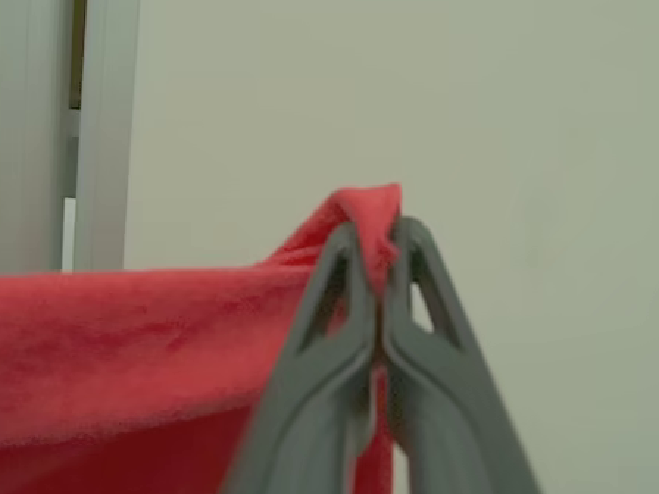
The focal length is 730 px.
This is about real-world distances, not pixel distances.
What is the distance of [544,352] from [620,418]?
6.0 cm

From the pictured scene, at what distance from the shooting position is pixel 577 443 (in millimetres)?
435

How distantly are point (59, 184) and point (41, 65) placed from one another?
0.236 feet

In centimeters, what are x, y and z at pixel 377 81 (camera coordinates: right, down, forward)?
(2.8, -9.6, 41.2)

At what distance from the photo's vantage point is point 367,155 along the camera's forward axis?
1.371 ft

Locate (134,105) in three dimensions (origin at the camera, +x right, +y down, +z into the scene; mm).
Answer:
(-114, -83, 423)

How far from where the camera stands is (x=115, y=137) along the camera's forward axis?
427mm

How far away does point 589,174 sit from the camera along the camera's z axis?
1.353ft

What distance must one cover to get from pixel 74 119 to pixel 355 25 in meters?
0.176

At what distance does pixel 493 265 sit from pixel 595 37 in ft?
0.470

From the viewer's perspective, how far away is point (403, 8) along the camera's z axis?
405 millimetres

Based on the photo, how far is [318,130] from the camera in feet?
1.371

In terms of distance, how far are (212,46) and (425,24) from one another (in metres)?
0.124

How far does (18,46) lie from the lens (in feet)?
1.407

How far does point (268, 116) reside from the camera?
0.419 meters

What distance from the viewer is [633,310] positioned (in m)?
0.422

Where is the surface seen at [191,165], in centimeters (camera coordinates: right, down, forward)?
(-8.0, -4.8, 42.5)

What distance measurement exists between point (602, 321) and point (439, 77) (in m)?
0.171
